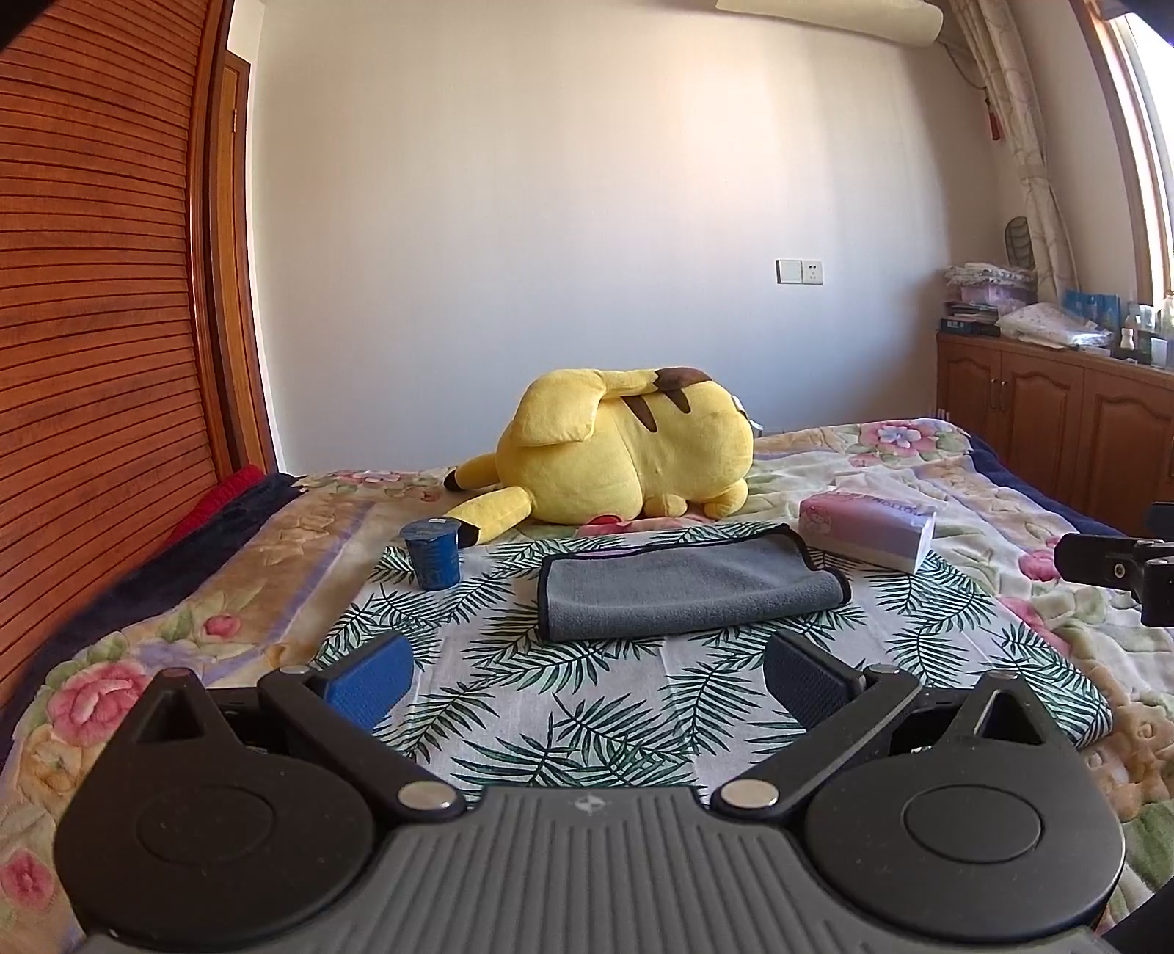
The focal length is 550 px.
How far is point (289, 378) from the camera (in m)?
1.73
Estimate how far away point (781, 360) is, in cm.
174.9
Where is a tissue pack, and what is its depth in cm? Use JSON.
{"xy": [870, 529], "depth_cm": 55.3}
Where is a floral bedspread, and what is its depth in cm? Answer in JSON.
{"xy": [1028, 514], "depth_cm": 66.9}
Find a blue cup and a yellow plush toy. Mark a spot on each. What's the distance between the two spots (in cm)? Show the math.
Blue cup: pixel (434, 555), depth ≈ 56.9 cm
Yellow plush toy: pixel (632, 448), depth ≈ 78.5 cm
Difference in the image plane ≈ 26.4 cm
Depth difference = 78.5 - 56.9 = 21.6 cm
Distance = sqrt(difference in the image plane^2 + depth difference^2) = sqrt(26.4^2 + 21.6^2) = 34.1 cm
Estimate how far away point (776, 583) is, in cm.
51.8
